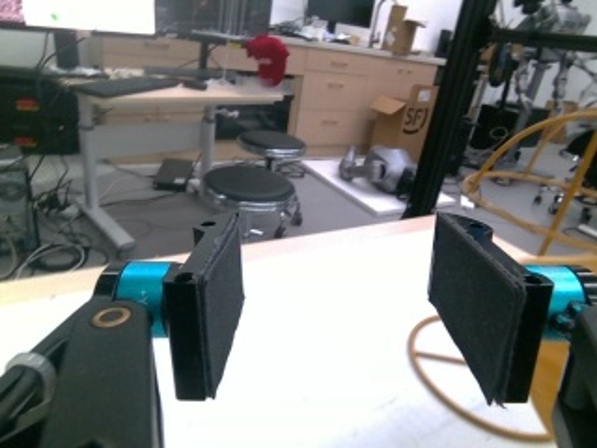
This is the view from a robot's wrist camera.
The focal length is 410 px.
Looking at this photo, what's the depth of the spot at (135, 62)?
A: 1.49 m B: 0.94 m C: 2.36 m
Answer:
C: 2.36 m
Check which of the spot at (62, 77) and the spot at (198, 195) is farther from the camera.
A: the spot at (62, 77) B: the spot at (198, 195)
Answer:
B: the spot at (198, 195)
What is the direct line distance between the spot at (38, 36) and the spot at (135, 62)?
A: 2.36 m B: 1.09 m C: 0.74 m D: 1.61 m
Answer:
C: 0.74 m
